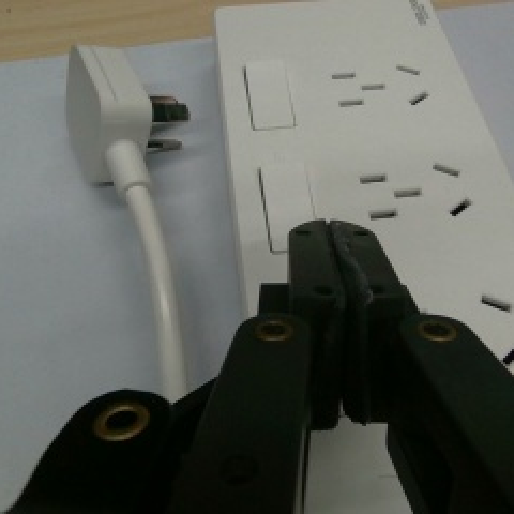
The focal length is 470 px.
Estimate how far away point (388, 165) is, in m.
0.141
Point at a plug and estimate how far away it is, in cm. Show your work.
Location: (114, 112)
Edge pixels: (89, 46), (137, 144)
Apparent size = sqrt((137 - 89)^2 + (144 - 46)^2) = 109 px
True size ≈ 3.4 cm
Depth = focal length * true size / apparent size = 470 * 3.4 / 109 = 14.7 cm
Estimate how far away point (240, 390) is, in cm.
6.2
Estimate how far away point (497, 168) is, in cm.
14.2
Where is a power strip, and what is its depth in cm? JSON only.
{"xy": [360, 142], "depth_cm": 14.5}
